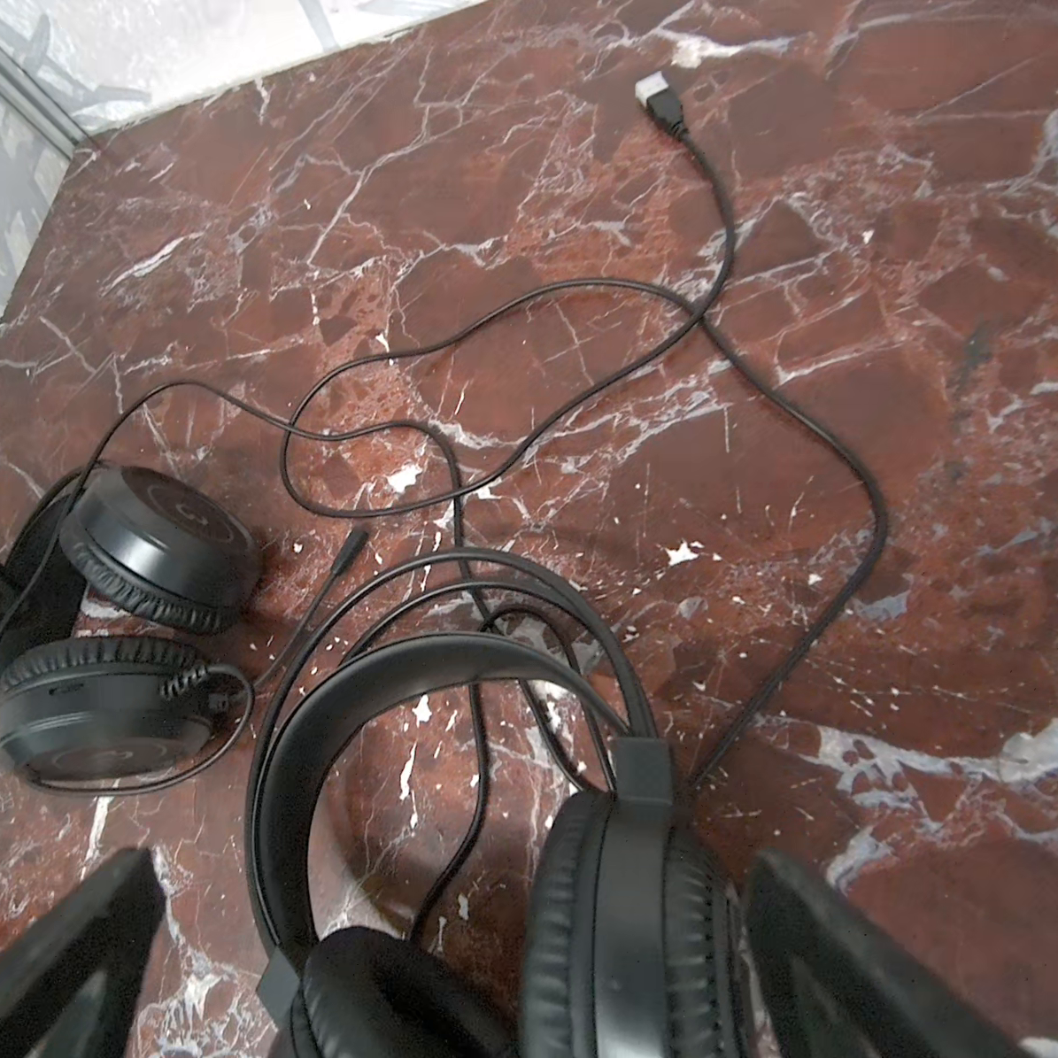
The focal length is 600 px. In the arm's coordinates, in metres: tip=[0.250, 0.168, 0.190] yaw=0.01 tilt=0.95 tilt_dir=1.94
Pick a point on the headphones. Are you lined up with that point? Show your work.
Headphones: pixel (633, 968)
Spot straight below the gripper: (576, 843)
Offset right in the picture ≈ 0.015 m
Offset up in the picture ≈ -0.025 m
Picture right, in the arm's axes = (cos(yaw), sin(yaw)) = (cos(0.01), sin(0.01)) = (1.000, 0.010)
Picture up, in the arm's axes = (-sin(yaw), cos(yaw)) = (-0.010, 1.000)
Move = offset right · picture right + offset up · picture up = 0.015 · (1.000, 0.010) + (-0.025) · (-0.010, 1.000) = (0.015, -0.025) m
Goal = tip + move = (0.250, 0.168) + (0.015, -0.025) = (0.265, 0.143) m
Length of the move = √(0.015² + (-0.025)²) = 0.029 m
Lined up (within 0.02 m)? 0.029 ≥ 0.02, so no
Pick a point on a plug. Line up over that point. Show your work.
Plug: pixel (656, 97)
Spot straight below the gripper: (576, 843)
Offset right in the picture ≈ 0.063 m
Offset up in the picture ≈ 0.363 m
Picture right, in the arm's axes = (cos(yaw), sin(yaw)) = (cos(0.01), sin(0.01)) = (1.000, 0.010)
Picture up, in the arm's axes = (-sin(yaw), cos(yaw)) = (-0.010, 1.000)
Move = offset right · picture right + offset up · picture up = 0.063 · (1.000, 0.010) + 0.363 · (-0.010, 1.000) = (0.059, 0.364) m
Goal = tip + move = (0.250, 0.168) + (0.059, 0.364) = (0.309, 0.532) m
Length of the move = √(0.059² + 0.364²) = 0.369 m
Lined up to begin with (within 0.02 m)? 0.369 ≥ 0.02, so no
